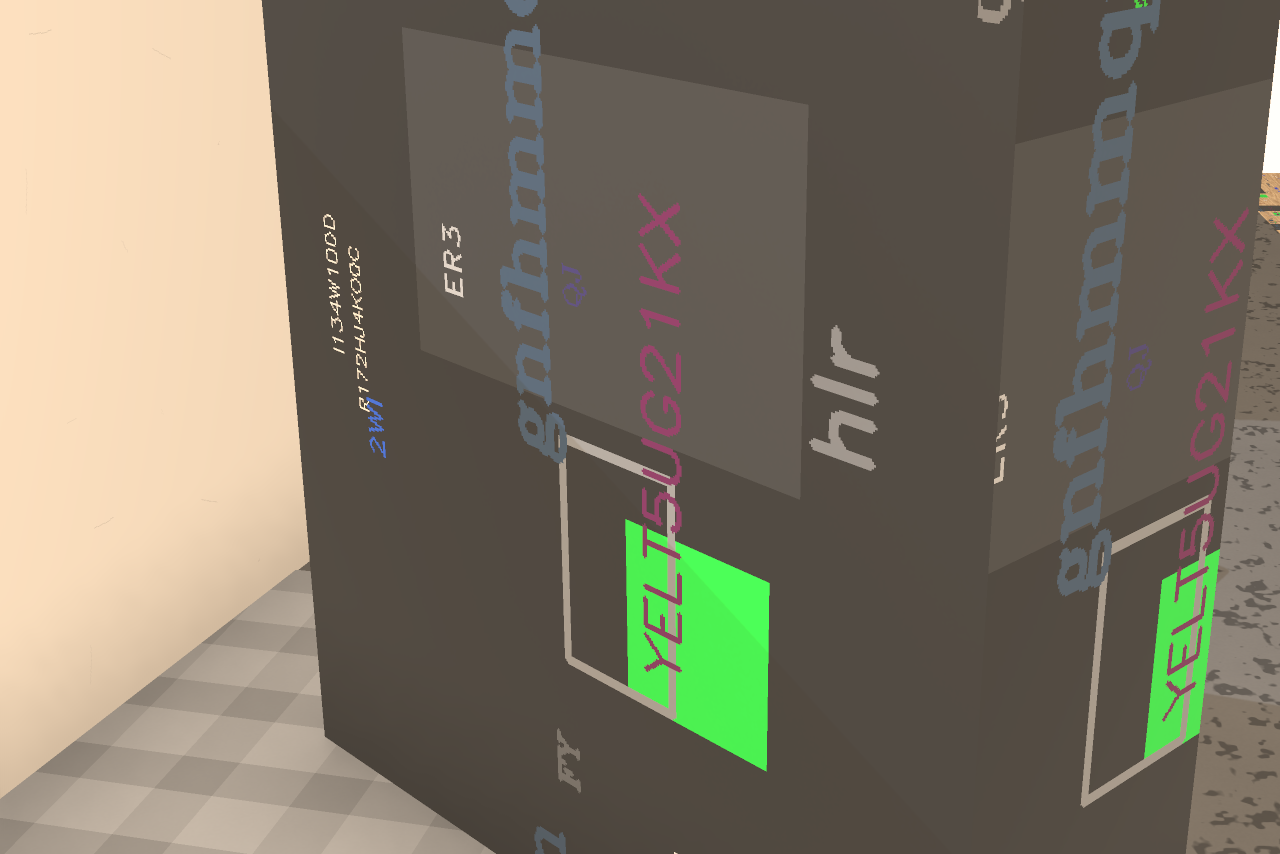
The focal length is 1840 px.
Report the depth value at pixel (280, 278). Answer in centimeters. 46.4 cm
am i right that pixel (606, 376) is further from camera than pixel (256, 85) no
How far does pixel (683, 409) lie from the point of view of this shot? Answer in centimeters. 28.7 cm
